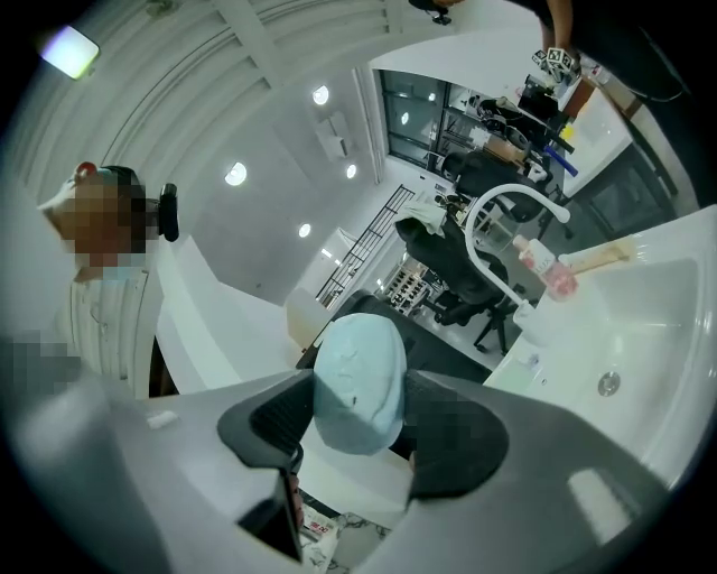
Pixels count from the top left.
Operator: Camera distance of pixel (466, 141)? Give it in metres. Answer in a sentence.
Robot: Pixel (466, 141) sits 3.33 m from the camera.
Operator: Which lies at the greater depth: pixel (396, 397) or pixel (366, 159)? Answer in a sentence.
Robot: Measured from the camera, the farther of pixel (396, 397) and pixel (366, 159) is pixel (366, 159).
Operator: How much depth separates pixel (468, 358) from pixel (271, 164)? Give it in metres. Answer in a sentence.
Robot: The depth of pixel (271, 164) minus the depth of pixel (468, 358) comes out to 3.02 m.
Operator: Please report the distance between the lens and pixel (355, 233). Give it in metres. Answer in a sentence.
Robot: From where the picture was taken, pixel (355, 233) is about 6.57 m away.
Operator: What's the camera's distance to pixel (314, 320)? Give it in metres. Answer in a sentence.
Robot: Relative to the camera, pixel (314, 320) sits at a depth of 1.72 m.
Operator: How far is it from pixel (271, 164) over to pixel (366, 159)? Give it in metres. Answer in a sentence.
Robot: Pixel (271, 164) and pixel (366, 159) sit about 3.58 m from each other.
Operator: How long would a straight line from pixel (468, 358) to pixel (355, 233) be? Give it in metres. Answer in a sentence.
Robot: A string stretched from pixel (468, 358) to pixel (355, 233) would measure 6.41 m.
